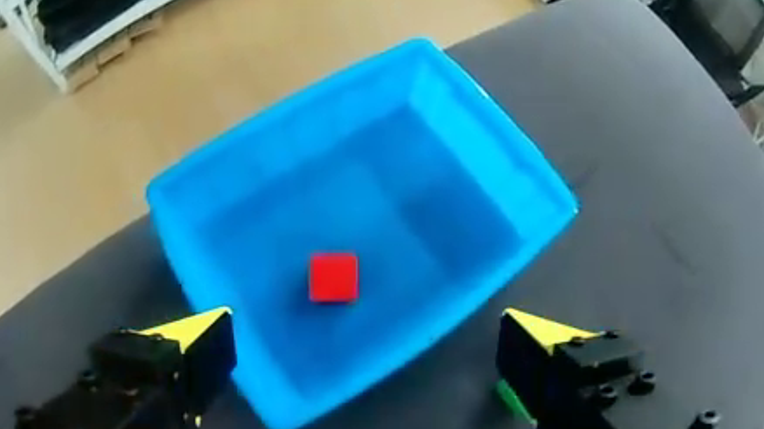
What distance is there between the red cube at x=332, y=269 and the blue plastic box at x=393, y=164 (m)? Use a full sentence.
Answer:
Taking depth into account, the red cube at x=332, y=269 and the blue plastic box at x=393, y=164 are 0.104m apart.
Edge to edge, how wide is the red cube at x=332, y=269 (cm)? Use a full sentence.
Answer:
The red cube at x=332, y=269 is roughly 2.9cm across.
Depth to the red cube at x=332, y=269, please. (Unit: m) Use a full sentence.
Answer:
The range from the camera to the red cube at x=332, y=269 is 0.223m.
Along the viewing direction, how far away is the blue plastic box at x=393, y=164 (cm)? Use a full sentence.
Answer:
The camera sees the blue plastic box at x=393, y=164 at a depth of 28.9cm.
